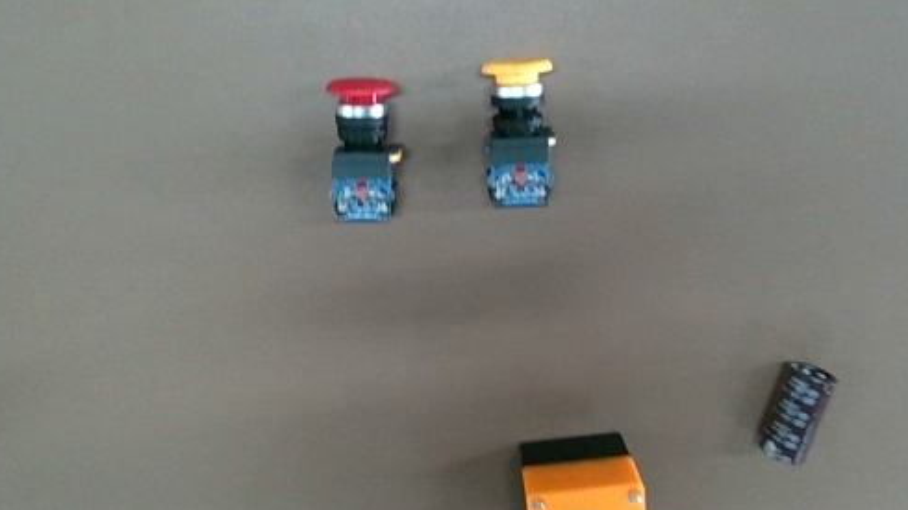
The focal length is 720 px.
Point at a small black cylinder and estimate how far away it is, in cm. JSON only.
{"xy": [799, 410], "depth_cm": 45.8}
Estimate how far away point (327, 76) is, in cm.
41.3
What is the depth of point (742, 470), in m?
0.503
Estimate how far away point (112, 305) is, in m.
0.461
